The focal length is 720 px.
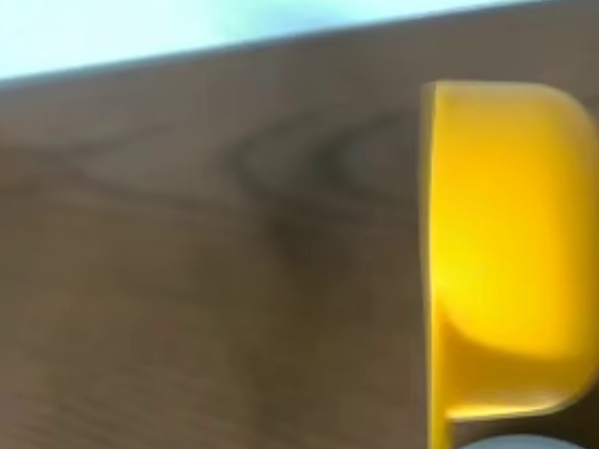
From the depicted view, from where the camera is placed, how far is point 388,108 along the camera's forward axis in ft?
1.527

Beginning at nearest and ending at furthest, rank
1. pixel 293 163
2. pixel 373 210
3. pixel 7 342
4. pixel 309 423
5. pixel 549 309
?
pixel 549 309, pixel 309 423, pixel 373 210, pixel 293 163, pixel 7 342

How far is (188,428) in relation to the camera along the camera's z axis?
47.0 cm

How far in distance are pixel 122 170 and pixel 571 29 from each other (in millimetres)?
373

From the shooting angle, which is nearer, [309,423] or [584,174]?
[584,174]

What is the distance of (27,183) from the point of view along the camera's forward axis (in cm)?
69.8

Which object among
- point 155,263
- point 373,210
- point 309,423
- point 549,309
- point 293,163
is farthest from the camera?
point 155,263

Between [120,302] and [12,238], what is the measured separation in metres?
0.174

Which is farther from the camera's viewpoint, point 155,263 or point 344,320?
point 155,263

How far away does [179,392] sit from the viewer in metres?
0.486

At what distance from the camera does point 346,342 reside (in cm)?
41.9

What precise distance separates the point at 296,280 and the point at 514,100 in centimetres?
35.9

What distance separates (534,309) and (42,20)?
2.040ft

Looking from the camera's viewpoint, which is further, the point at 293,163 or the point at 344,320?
the point at 293,163

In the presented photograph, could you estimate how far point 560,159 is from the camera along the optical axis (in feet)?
0.323

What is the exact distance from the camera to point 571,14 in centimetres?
40.4

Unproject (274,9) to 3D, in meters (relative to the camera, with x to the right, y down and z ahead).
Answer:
(-0.014, -0.147, 0.520)

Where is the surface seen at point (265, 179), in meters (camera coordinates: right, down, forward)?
(-0.021, -0.030, 0.512)

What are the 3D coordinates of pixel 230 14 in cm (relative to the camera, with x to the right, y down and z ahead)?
(-4.6, -14.9, 54.4)

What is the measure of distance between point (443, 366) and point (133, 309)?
474 millimetres

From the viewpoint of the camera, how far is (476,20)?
44.5 centimetres

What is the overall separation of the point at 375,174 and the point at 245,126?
0.132 m

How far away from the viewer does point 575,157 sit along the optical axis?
100 mm
